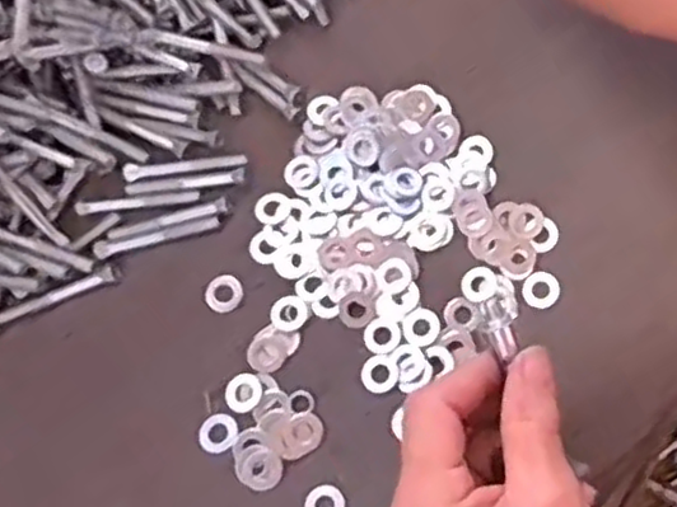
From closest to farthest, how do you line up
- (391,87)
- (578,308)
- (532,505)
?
1. (532,505)
2. (578,308)
3. (391,87)

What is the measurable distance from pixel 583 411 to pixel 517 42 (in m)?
0.18

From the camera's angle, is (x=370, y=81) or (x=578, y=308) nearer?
(x=578, y=308)

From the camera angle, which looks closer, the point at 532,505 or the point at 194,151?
the point at 532,505

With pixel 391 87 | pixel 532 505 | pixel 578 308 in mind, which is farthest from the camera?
pixel 391 87

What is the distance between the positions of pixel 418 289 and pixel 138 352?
129 mm

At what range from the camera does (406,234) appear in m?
0.40

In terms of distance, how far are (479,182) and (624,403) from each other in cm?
12.3

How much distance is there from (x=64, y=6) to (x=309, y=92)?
0.12 meters

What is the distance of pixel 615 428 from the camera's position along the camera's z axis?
0.35 metres

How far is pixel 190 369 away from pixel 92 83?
5.93 inches

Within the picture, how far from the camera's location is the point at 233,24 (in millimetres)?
444

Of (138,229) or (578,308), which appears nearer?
(578,308)

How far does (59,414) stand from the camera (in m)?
0.41

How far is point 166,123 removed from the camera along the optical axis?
17.33 inches

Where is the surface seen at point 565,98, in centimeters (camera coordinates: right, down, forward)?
(10.8, -7.4, 38.9)

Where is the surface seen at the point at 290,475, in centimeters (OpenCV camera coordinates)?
(-1.7, 9.5, 37.6)

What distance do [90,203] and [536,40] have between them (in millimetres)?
225

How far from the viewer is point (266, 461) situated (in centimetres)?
38.0

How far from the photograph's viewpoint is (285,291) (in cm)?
40.2

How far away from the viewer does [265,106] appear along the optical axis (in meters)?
0.44

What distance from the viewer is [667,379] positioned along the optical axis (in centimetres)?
35.4

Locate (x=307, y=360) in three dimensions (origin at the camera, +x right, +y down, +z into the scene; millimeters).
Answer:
(-11, 48, 393)
